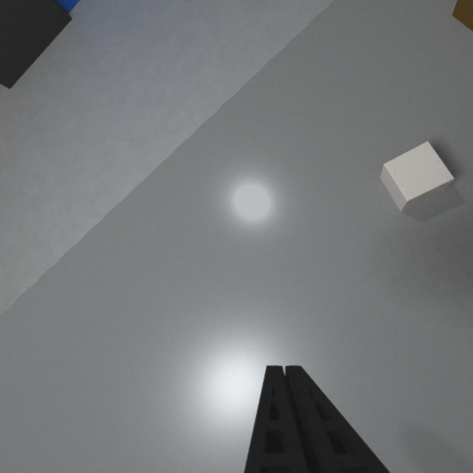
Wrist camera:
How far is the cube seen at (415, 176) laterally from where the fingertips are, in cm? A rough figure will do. 9 right
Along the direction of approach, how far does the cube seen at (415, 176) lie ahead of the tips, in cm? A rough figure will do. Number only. 10
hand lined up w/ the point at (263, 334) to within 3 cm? No
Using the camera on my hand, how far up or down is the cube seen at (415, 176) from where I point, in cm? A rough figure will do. 7 up
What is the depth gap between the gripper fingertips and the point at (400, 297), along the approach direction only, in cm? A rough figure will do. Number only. 11
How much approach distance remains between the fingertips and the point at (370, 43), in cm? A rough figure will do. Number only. 16
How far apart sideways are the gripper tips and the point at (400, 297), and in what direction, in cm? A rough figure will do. 9 right
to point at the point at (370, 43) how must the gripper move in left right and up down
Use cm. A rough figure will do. 9 right, 18 up
